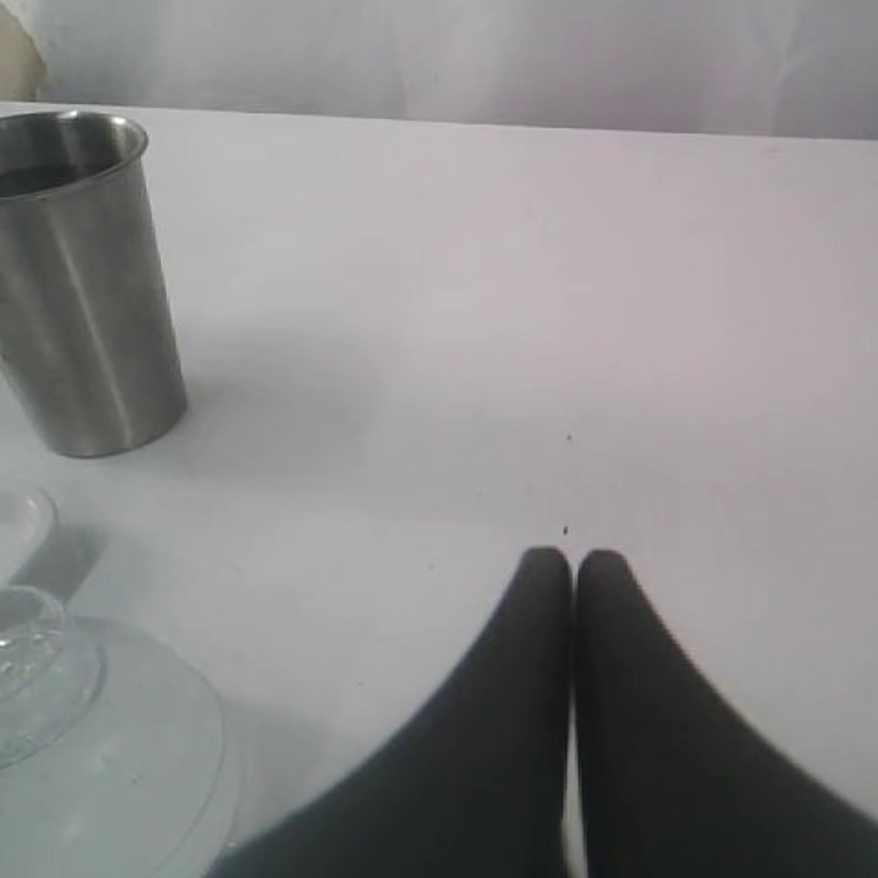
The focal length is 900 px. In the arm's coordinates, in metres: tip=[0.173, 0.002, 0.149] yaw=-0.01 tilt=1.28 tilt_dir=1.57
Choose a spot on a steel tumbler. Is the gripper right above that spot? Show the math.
Steel tumbler: at (79, 275)
Going straight down, the gripper lands: below the image
Offset right in the image ≈ -0.176 m
Offset up in the image ≈ 0.214 m
Image right, in the arm's axes = (cos(yaw), sin(yaw)) = (cos(-0.01), sin(-0.01)) = (1.000, -0.010)
Image up, in the arm's axes = (-sin(yaw), cos(yaw)) = (0.010, 1.000)
Move = offset right * image right + offset up * image up = -0.176 * (1.000, -0.010) + 0.214 * (0.010, 1.000) = (-0.174, 0.216) m
Target = tip + move = (0.173, 0.002) + (-0.174, 0.216) = (-0.001, 0.218) m
Length of the move = sqrt((-0.174)^2 + 0.216^2) = 0.277 m
Lined up (within 0.02 m)? 0.277 >= 0.02, so no
